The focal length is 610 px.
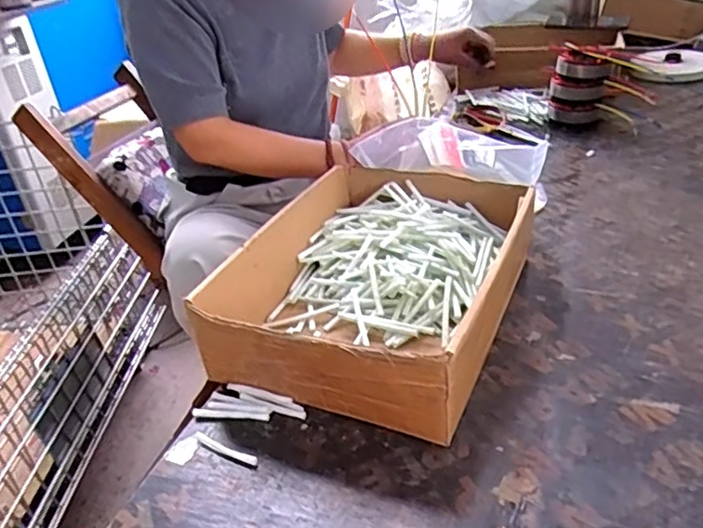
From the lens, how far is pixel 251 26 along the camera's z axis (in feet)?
3.01

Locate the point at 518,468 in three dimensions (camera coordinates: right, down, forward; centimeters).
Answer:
(12.5, 15.2, 45.4)

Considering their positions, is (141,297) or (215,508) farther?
(141,297)

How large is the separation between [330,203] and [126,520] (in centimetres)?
41.0

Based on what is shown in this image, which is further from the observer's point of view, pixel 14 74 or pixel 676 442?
pixel 14 74

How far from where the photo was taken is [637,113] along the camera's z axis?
3.372ft

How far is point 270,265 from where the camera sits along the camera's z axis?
0.62 metres

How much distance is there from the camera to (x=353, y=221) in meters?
0.71

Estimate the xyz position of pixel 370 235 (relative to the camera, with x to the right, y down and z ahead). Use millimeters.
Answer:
(21, -31, 666)

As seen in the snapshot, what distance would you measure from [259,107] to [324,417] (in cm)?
58.9

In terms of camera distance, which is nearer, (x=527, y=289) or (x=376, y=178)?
(x=527, y=289)

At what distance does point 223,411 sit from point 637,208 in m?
0.58

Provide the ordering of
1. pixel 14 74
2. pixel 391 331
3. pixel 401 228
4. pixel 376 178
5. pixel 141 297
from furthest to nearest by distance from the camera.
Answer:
pixel 14 74 > pixel 141 297 > pixel 376 178 > pixel 401 228 > pixel 391 331

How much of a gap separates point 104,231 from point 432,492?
1049 millimetres

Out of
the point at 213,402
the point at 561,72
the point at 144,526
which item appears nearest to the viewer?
the point at 144,526

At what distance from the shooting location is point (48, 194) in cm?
139.7

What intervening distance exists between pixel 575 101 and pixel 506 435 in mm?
711

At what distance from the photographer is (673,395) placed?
0.50 m

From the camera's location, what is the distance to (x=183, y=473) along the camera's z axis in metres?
0.48

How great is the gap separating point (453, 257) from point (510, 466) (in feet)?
0.78

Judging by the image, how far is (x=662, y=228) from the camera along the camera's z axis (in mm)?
732

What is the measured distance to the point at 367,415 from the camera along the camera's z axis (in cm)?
49.5

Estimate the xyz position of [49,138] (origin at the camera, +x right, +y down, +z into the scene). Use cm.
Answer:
(-52.5, -21.7, 105.7)
